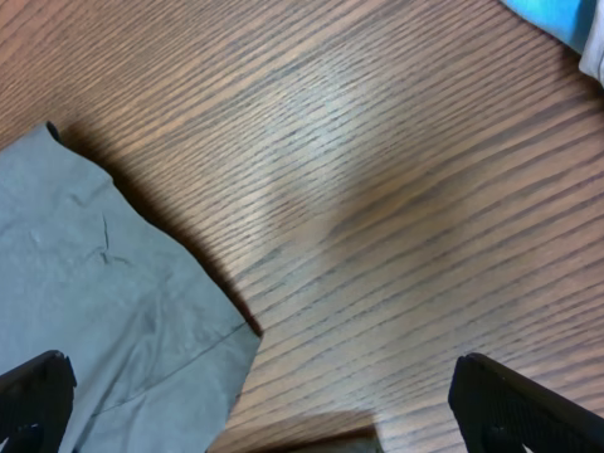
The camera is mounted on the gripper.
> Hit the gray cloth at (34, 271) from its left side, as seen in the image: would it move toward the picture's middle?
Yes
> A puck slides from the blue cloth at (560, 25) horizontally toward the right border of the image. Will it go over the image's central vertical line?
No
